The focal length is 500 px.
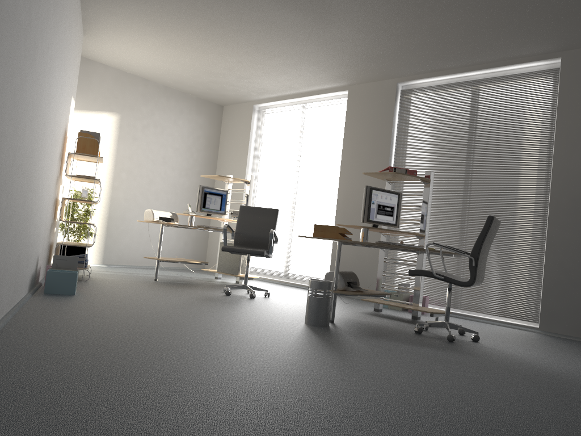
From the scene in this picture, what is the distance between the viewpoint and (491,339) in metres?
4.44

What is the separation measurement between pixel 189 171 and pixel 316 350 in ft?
19.9

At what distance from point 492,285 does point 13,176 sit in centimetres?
487

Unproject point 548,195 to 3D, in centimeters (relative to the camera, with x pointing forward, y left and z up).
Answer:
(537, -276, 25)

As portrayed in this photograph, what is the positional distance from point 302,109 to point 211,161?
2.00m

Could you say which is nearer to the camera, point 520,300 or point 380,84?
point 520,300

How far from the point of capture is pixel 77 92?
720cm

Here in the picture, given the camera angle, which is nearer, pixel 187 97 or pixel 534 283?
pixel 534 283

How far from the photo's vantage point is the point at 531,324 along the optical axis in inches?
213

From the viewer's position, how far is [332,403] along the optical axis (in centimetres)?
213

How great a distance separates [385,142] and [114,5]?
367 centimetres

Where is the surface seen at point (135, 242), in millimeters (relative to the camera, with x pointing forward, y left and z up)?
(7990, 2455, -383)

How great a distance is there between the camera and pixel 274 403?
6.73ft

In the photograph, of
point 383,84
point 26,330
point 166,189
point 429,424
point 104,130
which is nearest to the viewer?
point 429,424

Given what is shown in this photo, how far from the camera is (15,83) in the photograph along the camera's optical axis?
2.55m

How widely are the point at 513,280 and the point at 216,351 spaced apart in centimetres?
392

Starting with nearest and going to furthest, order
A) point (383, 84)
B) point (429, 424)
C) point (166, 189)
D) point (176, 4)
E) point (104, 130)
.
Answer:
1. point (429, 424)
2. point (176, 4)
3. point (383, 84)
4. point (104, 130)
5. point (166, 189)

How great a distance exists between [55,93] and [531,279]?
501 cm

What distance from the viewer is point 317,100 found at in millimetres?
7833

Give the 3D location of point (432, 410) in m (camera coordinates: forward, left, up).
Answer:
(2.20, -0.62, -0.84)

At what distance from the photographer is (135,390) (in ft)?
6.66

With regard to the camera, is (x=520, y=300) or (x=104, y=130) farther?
(x=104, y=130)

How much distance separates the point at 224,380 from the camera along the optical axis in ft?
7.56
